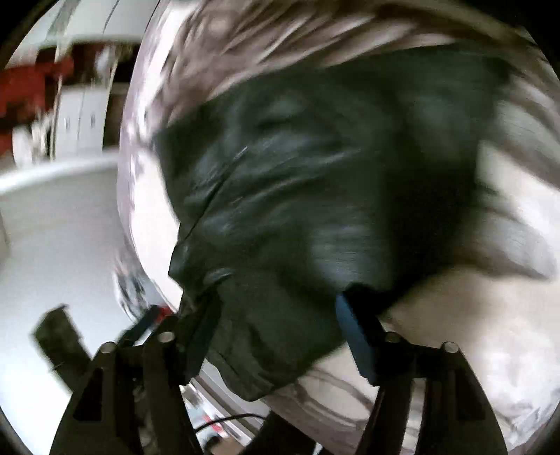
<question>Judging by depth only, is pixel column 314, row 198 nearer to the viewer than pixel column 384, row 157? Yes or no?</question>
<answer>no</answer>
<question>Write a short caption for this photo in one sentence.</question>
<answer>A gripper with black fingers hovers over a crumpled dark item on a pale, wrinkled surface.</answer>
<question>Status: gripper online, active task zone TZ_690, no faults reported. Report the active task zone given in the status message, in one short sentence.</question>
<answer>The active task zone is TZ_690.</answer>
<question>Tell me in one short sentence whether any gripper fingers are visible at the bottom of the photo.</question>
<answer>Yes, black gripper fingers are visible at the bottom.</answer>
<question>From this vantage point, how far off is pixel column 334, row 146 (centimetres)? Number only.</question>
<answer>19</answer>
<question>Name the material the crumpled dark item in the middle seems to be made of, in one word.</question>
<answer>Fabric</answer>
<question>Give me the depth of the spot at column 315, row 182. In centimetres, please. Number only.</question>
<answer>21</answer>
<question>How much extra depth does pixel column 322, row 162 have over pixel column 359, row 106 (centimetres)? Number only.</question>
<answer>4</answer>
